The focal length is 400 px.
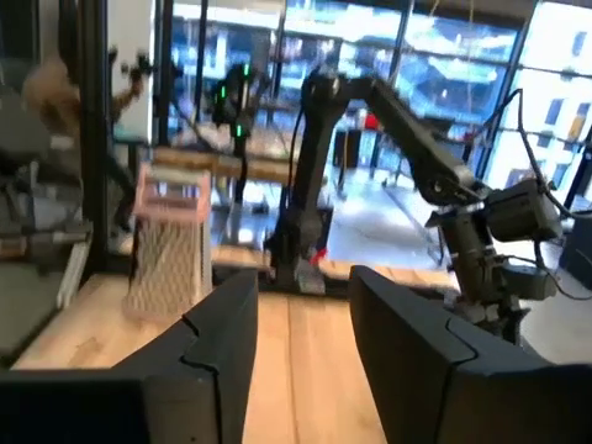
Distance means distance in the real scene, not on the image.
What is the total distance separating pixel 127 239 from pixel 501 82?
178.04 inches

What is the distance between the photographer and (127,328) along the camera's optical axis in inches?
24.38

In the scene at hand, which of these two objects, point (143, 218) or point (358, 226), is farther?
point (358, 226)

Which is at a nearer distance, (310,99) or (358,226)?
(310,99)

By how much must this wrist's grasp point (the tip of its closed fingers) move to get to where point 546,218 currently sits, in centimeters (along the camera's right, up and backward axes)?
(28.3, 2.2, -36.6)

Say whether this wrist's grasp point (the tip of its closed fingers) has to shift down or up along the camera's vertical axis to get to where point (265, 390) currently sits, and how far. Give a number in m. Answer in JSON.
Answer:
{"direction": "down", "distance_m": 0.212}

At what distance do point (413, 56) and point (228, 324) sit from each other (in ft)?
15.204

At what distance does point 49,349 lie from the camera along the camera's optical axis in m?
0.548

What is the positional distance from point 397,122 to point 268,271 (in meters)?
0.399

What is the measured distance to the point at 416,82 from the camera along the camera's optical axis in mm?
4271

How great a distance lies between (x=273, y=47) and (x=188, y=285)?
3.968 meters

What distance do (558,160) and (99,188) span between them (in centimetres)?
485.2

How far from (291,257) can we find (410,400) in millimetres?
699

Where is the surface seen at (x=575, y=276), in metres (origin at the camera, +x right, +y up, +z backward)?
(2.102, -0.414, -3.130)

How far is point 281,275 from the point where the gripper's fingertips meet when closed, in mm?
682

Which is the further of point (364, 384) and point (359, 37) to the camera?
point (359, 37)

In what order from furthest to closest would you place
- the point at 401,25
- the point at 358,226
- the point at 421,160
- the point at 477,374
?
the point at 401,25 > the point at 358,226 > the point at 421,160 > the point at 477,374

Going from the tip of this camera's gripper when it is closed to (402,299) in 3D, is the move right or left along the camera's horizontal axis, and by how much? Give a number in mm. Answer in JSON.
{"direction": "right", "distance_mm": 18}

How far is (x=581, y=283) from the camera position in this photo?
3.087 m

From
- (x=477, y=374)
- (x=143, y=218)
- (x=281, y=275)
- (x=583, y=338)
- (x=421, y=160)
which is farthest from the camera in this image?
(x=583, y=338)

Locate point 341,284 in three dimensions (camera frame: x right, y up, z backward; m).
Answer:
(0.091, -0.127, -0.831)

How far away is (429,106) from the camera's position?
4347 millimetres

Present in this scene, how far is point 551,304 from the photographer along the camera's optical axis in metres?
2.760

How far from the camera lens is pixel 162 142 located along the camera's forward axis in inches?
77.76

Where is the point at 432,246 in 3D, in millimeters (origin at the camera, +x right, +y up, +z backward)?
(1089, -192, -3293)

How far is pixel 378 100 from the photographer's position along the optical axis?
1.931 ft

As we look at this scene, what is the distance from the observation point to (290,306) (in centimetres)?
75.6
